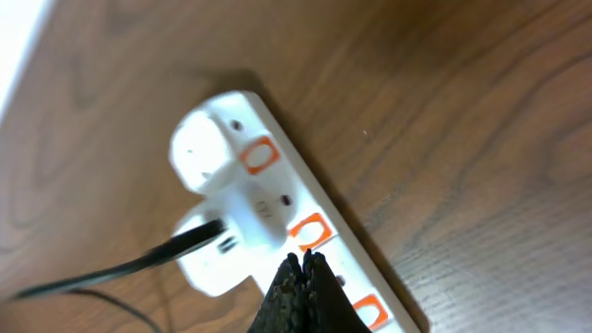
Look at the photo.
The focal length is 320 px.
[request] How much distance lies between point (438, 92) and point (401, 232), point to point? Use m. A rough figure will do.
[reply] 0.08 m
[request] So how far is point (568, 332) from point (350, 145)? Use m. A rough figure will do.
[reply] 0.14 m
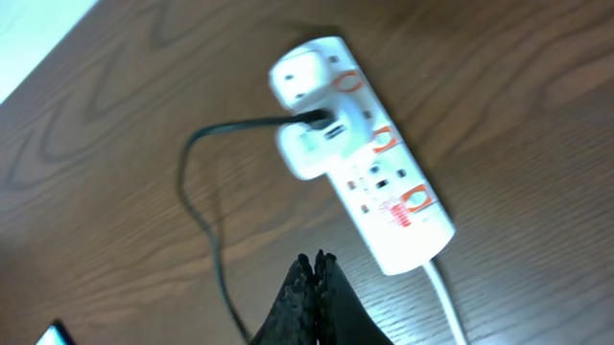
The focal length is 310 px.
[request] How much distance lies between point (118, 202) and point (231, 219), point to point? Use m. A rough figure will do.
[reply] 0.16 m
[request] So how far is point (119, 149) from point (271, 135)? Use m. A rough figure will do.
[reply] 0.20 m
